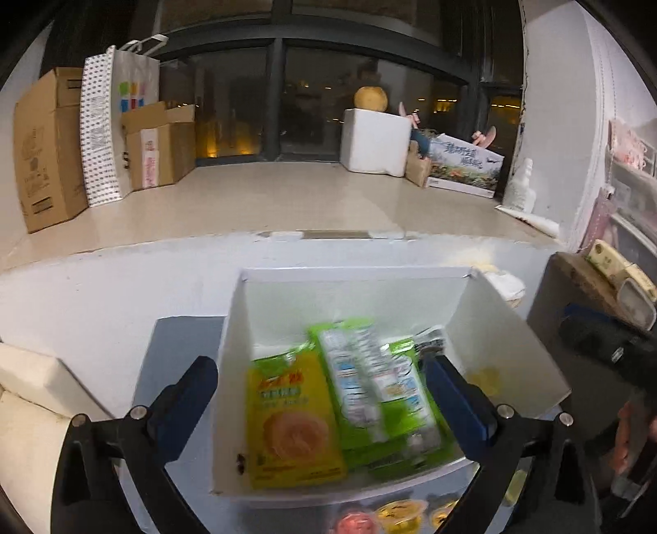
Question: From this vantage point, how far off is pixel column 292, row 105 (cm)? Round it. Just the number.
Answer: 64

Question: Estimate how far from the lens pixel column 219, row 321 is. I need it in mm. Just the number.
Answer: 344

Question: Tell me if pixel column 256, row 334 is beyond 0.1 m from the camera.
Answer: Yes

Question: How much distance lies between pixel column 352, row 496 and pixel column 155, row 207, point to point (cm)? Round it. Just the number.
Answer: 49

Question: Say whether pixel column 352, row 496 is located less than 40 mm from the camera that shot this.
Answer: No

